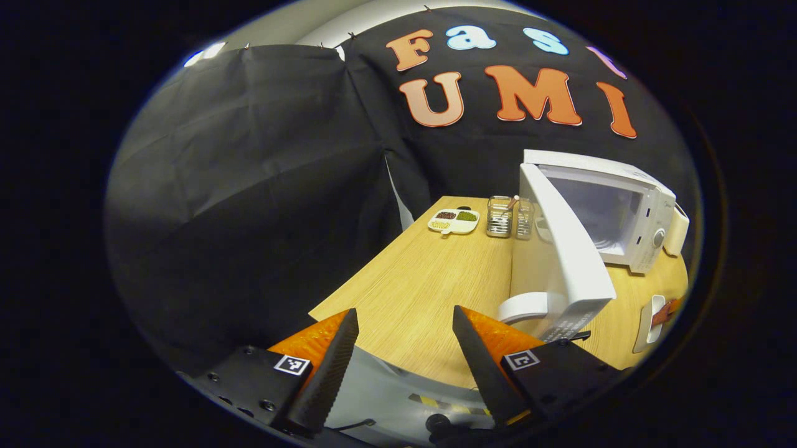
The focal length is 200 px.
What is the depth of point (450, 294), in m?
0.366
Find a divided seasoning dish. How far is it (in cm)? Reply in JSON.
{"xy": [454, 221], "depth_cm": 61.9}
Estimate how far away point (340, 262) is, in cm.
90.7
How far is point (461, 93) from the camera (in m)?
0.620
